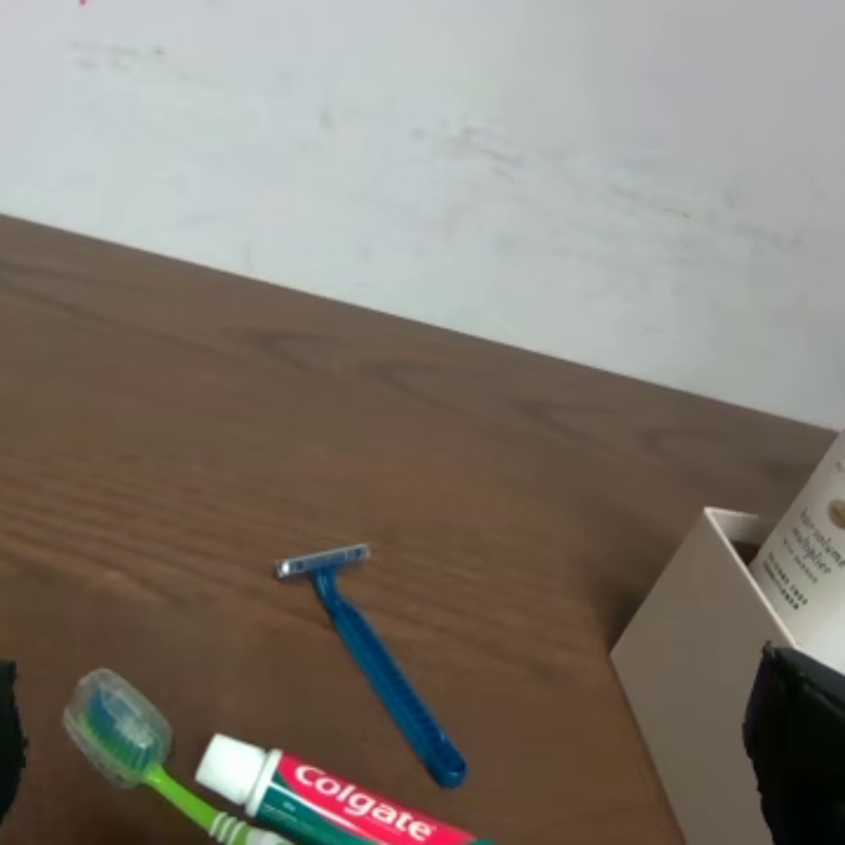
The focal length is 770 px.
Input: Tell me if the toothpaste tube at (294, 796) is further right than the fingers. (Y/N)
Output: N.
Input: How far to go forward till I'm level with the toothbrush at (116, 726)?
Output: 10.7 cm.
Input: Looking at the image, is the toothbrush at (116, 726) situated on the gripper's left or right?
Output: Left.
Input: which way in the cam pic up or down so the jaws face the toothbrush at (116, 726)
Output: Down.
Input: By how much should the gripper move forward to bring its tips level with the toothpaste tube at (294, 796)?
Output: 9.4 cm.
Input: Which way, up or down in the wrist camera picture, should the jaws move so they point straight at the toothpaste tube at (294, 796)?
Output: Down.
